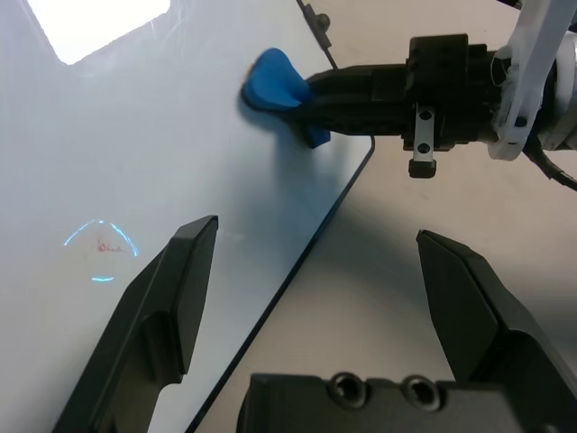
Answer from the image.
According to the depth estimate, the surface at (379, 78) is 0.232 meters from the camera.
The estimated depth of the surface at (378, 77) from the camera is 0.232 meters.
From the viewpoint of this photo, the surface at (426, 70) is 0.206 meters away.
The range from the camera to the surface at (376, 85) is 0.233 meters.
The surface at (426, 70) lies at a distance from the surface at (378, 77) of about 0.035 meters.
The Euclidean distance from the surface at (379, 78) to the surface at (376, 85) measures 0.004 meters.
